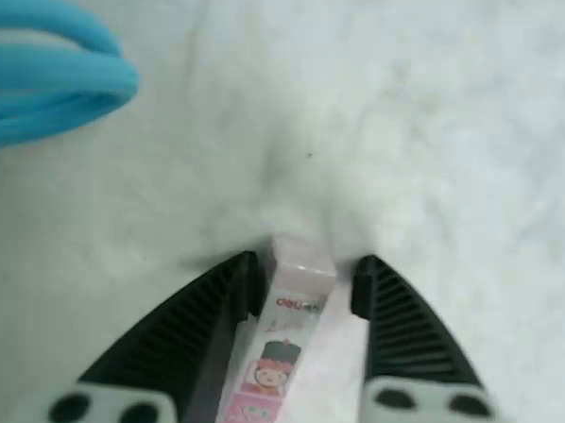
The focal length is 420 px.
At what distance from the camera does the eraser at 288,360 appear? 13.4 cm
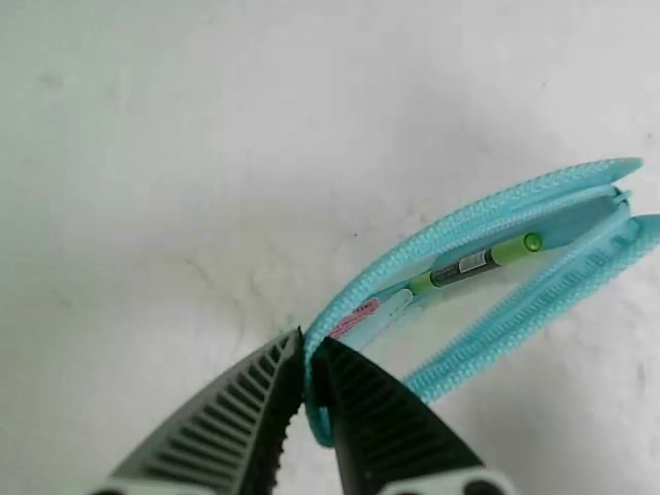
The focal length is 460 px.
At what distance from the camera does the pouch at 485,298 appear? 30.6 cm
